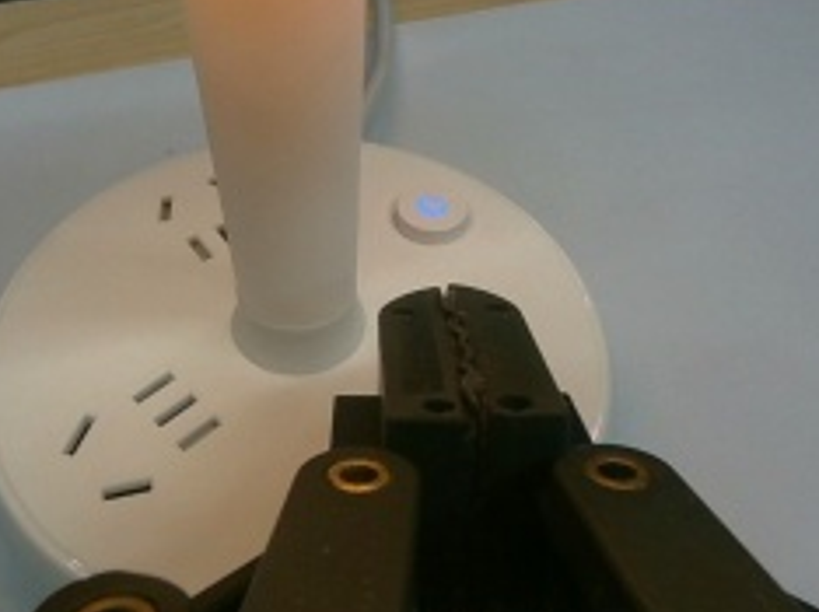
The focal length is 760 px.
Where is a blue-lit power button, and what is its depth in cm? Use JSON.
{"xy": [428, 215], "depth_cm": 15.6}
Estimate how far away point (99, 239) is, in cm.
15.5
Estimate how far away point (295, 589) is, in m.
0.057
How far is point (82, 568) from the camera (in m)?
0.112
